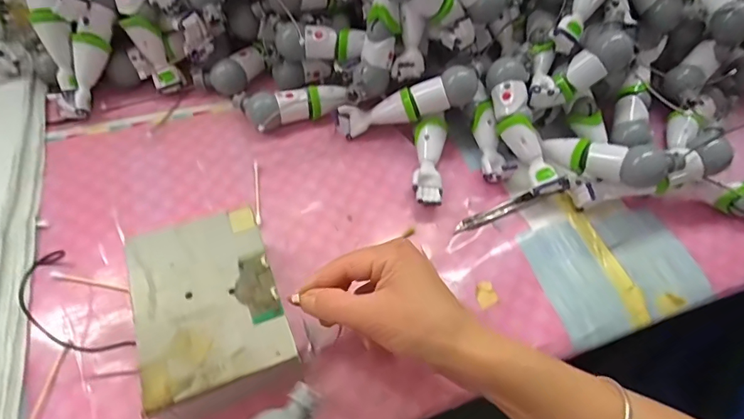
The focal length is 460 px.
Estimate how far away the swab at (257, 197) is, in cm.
42.2
